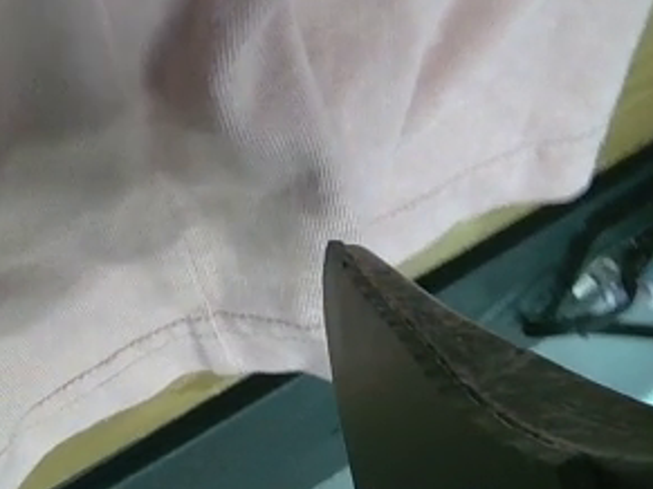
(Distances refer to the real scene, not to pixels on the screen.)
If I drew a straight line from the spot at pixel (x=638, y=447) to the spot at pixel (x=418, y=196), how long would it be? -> 15.5 cm.
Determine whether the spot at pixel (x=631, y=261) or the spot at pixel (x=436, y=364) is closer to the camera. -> The spot at pixel (x=436, y=364).
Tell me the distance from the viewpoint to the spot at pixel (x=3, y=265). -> 14.6 cm.
